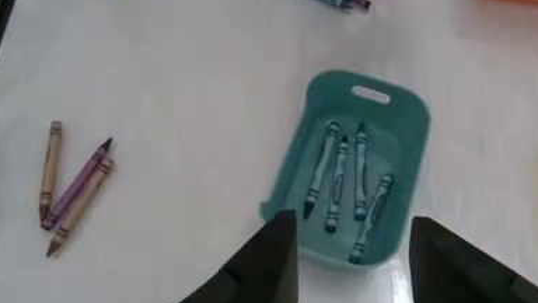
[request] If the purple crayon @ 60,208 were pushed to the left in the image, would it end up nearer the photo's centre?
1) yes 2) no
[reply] 2
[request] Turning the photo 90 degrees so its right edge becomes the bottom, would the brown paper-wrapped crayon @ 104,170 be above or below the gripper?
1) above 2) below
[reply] 1
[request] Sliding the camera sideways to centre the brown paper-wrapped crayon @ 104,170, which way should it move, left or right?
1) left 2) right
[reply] 1
